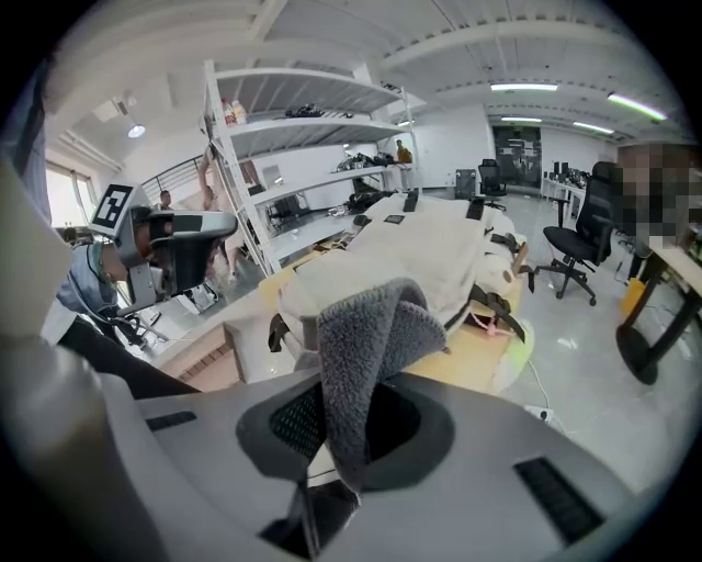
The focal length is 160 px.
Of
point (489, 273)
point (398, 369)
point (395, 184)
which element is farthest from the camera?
point (395, 184)

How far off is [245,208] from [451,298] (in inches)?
40.46

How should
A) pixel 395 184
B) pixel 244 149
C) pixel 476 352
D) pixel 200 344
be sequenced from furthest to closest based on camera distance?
pixel 395 184 > pixel 200 344 > pixel 244 149 > pixel 476 352

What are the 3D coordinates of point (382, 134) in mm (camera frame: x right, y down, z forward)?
(360, -1677, 1461)

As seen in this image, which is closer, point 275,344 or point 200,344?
point 275,344

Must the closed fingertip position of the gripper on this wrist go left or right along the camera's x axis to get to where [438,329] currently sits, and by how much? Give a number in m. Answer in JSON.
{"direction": "right", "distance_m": 0.058}

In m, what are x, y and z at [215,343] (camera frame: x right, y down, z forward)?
(-1.139, 0.497, 1.132)

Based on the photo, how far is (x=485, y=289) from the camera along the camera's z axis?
0.632ft

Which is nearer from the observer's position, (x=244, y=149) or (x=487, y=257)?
(x=487, y=257)

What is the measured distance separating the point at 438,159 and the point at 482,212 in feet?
18.532

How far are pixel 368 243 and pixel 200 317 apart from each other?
190.1 centimetres

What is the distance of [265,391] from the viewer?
67 millimetres

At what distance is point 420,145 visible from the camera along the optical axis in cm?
396.6

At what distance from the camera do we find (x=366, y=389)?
69 mm

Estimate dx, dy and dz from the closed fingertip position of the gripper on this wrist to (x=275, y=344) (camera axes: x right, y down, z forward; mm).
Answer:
(-114, 45, 143)

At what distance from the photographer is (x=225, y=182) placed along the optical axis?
1037mm

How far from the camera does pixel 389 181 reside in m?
2.148

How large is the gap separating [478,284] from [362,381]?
0.220 m

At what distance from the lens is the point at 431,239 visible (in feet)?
0.850

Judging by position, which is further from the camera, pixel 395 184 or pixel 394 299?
pixel 395 184

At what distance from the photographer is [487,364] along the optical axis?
15.3 centimetres

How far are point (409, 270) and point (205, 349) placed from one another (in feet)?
5.441

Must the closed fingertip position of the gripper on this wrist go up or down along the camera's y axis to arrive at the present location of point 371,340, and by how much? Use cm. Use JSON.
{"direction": "up", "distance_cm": 3.0}

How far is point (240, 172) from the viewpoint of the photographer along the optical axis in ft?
2.309

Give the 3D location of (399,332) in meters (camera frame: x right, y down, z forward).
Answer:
(0.026, 0.025, 0.082)

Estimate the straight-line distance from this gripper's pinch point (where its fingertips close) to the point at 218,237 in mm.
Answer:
202

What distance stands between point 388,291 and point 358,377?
40 millimetres
